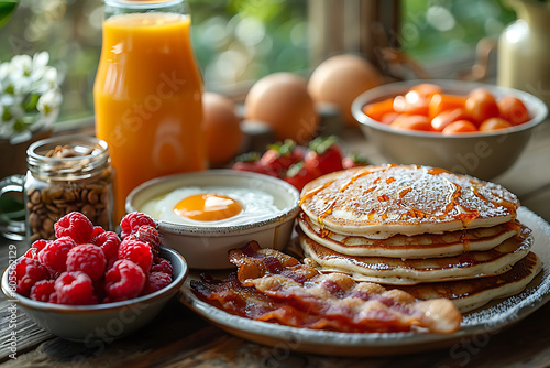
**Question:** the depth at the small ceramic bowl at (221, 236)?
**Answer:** about 57 centimetres

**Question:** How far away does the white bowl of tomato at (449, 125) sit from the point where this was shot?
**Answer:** about 71 centimetres

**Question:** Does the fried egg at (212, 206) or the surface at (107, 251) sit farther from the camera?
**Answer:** the fried egg at (212, 206)

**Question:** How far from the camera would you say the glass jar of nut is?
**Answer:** about 60 centimetres

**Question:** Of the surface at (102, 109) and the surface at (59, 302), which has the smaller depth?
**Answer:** the surface at (59, 302)

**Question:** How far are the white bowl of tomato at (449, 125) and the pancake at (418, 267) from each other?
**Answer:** about 19 centimetres

